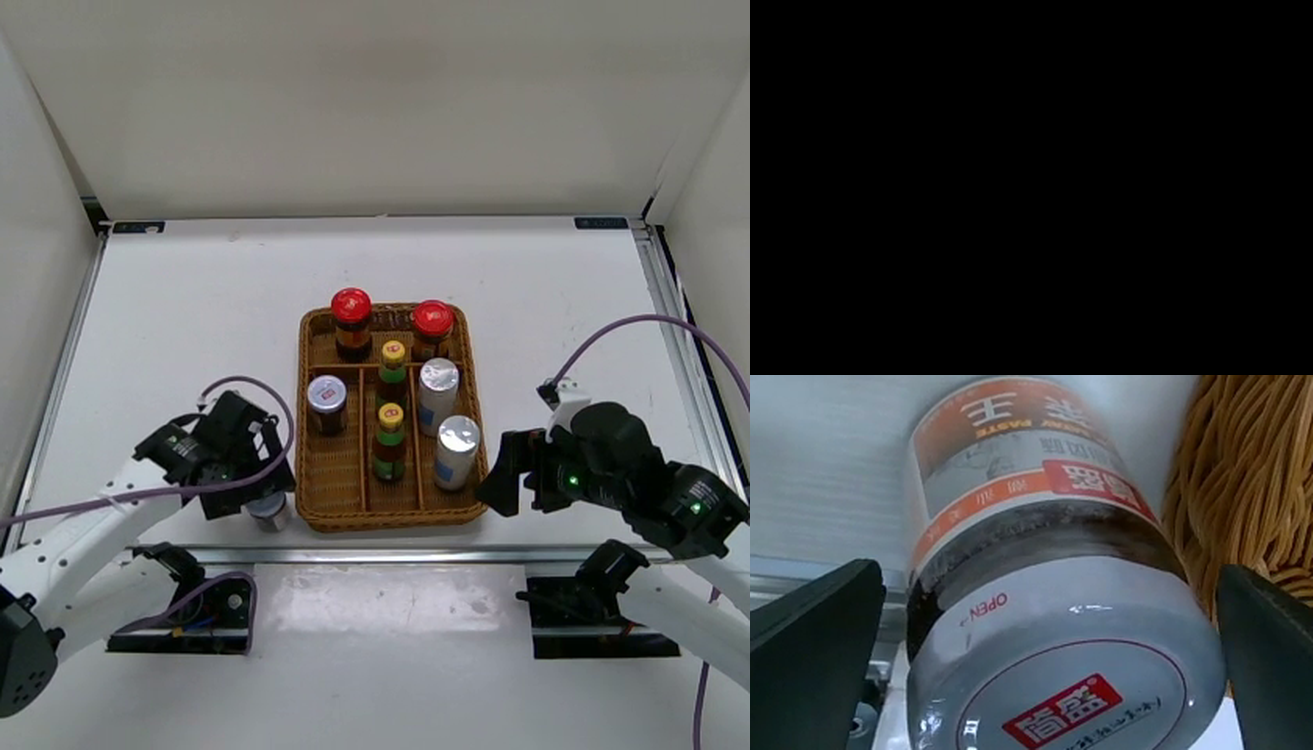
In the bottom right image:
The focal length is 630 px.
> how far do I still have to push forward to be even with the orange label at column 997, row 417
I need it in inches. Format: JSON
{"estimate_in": 1.2}
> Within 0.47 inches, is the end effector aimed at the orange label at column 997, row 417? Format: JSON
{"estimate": false}
